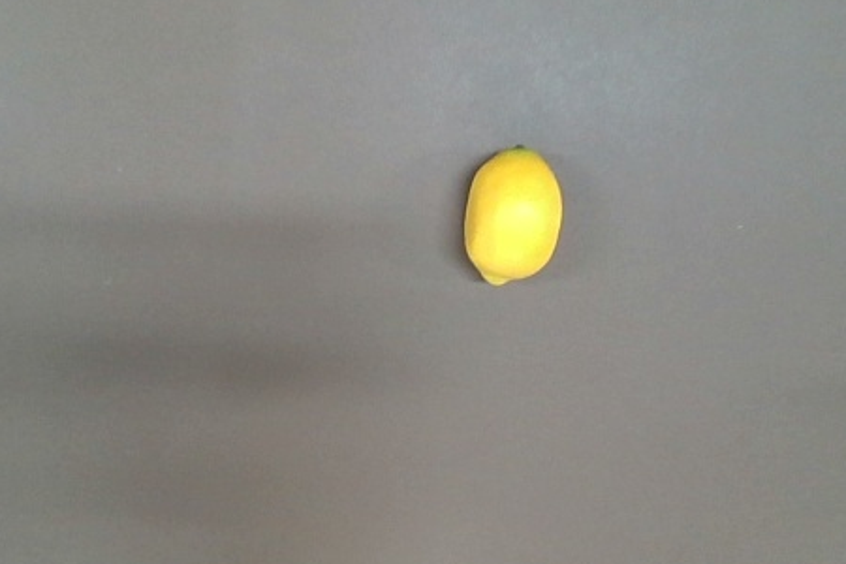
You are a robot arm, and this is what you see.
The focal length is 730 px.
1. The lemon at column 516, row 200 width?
6.1cm.
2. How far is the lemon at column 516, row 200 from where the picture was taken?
45.8cm.
